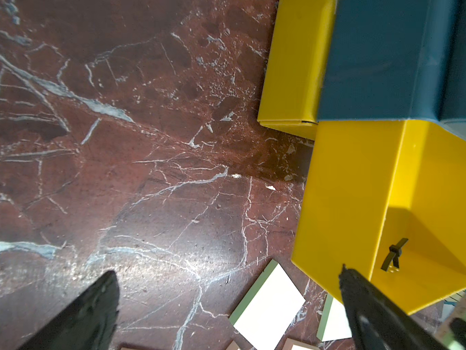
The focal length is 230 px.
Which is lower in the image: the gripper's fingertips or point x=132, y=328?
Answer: Point x=132, y=328
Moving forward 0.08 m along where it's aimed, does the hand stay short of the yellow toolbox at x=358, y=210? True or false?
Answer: False
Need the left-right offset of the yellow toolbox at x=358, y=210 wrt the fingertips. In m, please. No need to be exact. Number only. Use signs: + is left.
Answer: -0.08
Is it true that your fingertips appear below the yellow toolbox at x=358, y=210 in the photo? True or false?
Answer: True
